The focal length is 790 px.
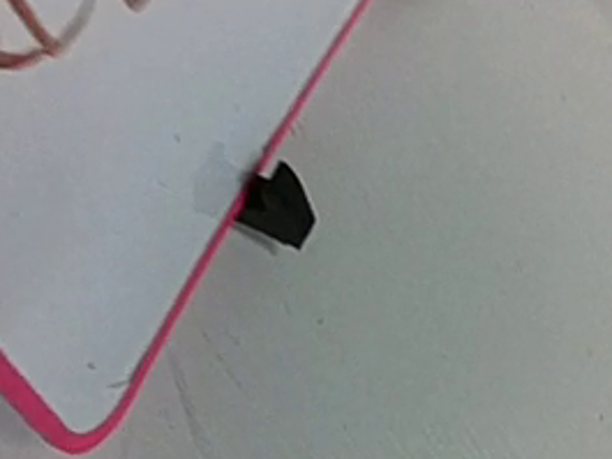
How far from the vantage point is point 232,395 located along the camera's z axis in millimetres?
252

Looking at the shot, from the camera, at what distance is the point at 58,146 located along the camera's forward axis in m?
0.14

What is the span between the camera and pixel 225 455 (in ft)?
0.80

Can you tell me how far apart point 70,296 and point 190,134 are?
54 millimetres

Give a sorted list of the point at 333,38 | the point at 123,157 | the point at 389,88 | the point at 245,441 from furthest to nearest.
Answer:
the point at 389,88
the point at 333,38
the point at 245,441
the point at 123,157

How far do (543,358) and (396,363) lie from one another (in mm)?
66

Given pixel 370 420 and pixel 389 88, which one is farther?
pixel 389 88

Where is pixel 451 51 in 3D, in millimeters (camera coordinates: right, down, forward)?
(65, -81, 348)

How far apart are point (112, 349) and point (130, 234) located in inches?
1.30

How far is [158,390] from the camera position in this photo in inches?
9.64

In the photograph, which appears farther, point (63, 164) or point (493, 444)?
point (493, 444)

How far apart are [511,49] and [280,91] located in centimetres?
15.7

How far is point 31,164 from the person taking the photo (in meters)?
0.14

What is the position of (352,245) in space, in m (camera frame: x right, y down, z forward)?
(0.017, 0.006, 0.290)

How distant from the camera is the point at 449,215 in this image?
31.0 centimetres

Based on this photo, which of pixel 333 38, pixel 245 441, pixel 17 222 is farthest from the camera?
pixel 333 38

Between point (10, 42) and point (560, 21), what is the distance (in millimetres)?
332

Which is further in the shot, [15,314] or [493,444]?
[493,444]

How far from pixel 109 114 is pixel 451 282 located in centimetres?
17.6

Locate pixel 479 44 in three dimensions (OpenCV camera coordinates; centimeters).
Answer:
(8.0, -8.8, 35.7)

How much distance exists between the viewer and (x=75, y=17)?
0.433 feet

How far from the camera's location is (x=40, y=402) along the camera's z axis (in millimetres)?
170

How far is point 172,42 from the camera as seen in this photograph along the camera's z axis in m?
0.17
